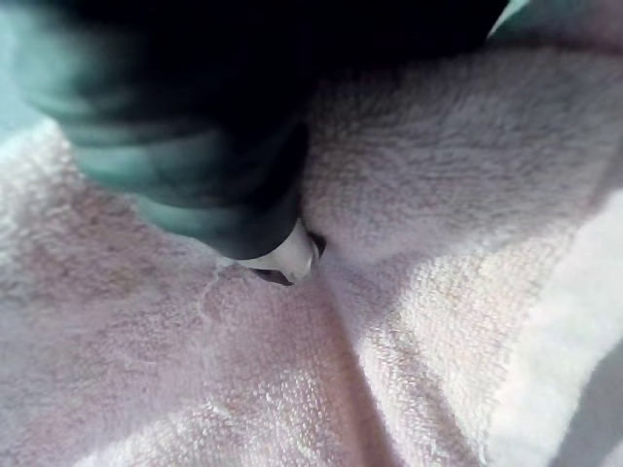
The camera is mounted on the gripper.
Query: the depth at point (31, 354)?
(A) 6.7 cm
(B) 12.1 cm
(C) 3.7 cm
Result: B
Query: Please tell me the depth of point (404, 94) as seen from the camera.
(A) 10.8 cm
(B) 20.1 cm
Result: A
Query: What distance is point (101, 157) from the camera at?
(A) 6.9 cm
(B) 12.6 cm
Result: A
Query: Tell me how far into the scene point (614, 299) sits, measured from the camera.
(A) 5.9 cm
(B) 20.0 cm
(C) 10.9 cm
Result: C
